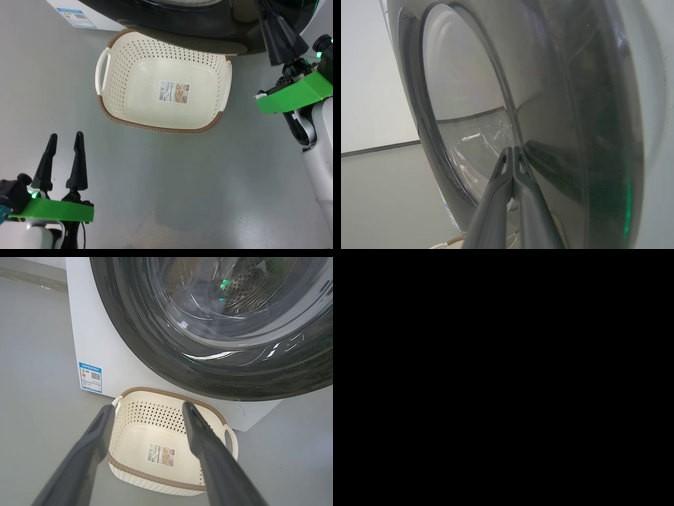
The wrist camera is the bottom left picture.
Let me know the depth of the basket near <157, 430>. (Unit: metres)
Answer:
0.518 m.
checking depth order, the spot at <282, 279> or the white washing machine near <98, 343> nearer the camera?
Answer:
The spot at <282, 279>.
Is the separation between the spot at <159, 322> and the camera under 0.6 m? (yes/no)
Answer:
Yes.
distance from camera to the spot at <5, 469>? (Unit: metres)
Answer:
0.340 m.
